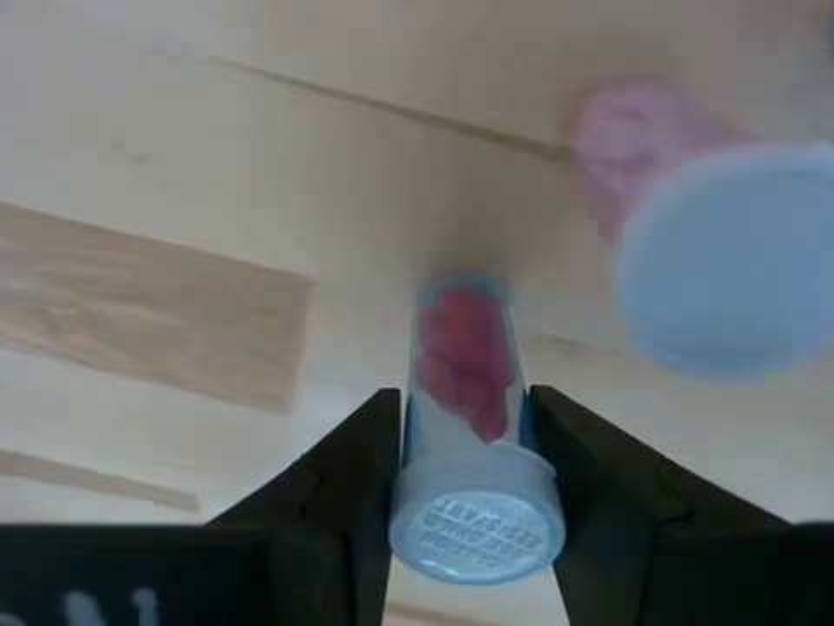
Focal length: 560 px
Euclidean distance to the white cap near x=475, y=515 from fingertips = 1.3 inches
